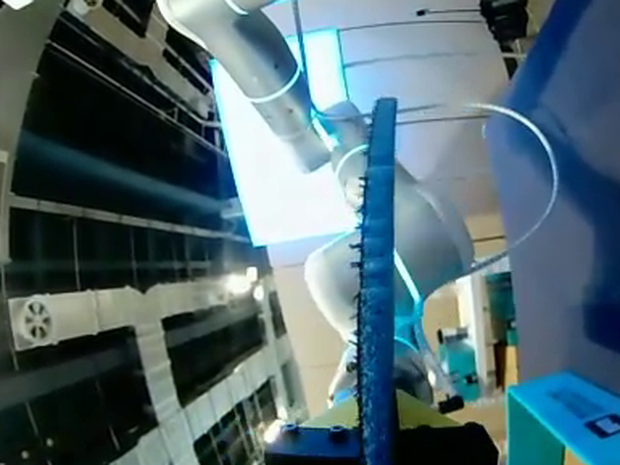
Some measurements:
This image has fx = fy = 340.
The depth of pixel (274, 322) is 682 centimetres.
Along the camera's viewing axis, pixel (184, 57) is 524 centimetres out.
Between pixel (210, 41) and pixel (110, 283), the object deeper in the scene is pixel (110, 283).
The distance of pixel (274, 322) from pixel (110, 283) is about 373 centimetres.
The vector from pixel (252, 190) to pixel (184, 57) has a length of 497 centimetres.
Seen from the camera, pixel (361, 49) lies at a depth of 211 centimetres.
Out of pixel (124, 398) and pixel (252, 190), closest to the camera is pixel (252, 190).
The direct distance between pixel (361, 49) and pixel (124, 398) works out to 457 centimetres.
